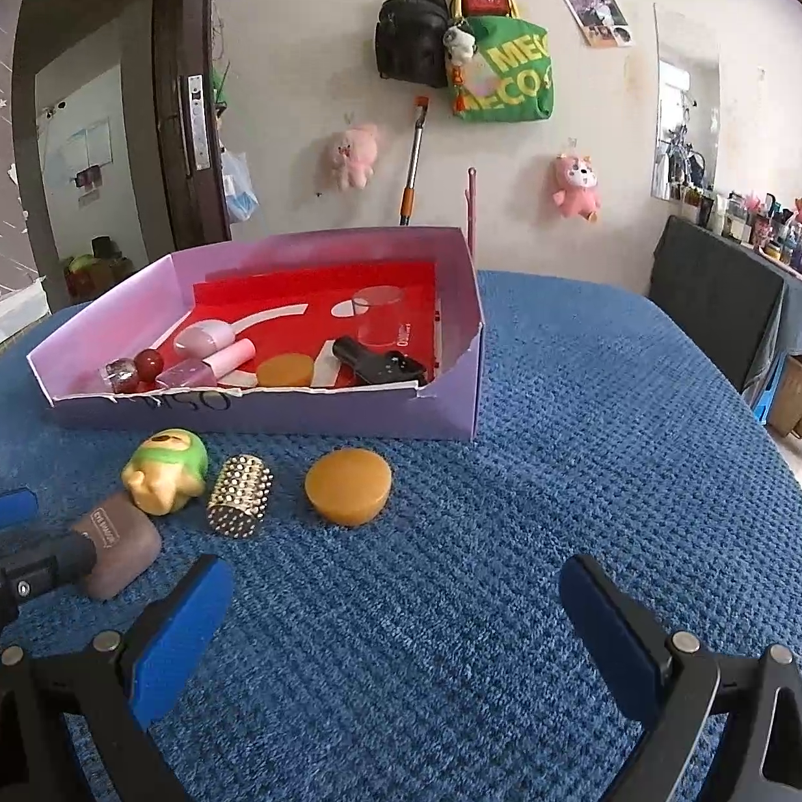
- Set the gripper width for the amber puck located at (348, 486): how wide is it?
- Around 3.8cm, I'd say.
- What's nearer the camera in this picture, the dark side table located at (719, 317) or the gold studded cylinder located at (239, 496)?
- The gold studded cylinder is the nearer one.
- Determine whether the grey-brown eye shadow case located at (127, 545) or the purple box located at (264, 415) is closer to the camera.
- It looks like the grey-brown eye shadow case is nearer.
